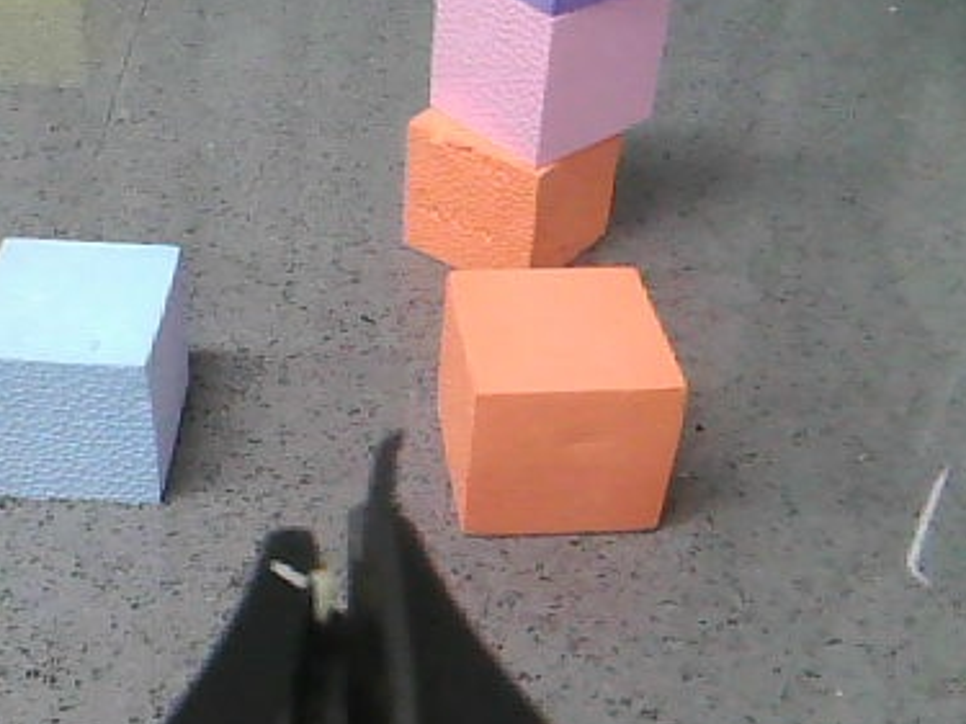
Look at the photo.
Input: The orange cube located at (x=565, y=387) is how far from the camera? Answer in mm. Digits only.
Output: 364
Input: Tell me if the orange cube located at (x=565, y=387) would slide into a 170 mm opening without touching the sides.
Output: yep
